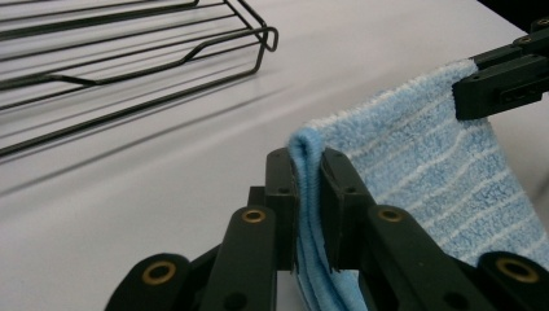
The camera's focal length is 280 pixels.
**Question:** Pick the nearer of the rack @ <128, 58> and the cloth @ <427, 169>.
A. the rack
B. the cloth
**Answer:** B. the cloth

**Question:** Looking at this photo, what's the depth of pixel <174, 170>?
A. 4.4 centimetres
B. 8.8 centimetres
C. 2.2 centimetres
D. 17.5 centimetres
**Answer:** D. 17.5 centimetres

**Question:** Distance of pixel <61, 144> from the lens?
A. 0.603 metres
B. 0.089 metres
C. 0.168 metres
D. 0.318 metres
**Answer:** C. 0.168 metres

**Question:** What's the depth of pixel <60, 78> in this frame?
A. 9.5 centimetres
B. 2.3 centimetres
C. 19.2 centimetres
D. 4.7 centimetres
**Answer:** C. 19.2 centimetres

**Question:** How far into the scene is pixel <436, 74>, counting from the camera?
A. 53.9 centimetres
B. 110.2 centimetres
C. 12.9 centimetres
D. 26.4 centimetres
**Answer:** C. 12.9 centimetres

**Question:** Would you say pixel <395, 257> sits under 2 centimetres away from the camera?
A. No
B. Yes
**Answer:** A. No

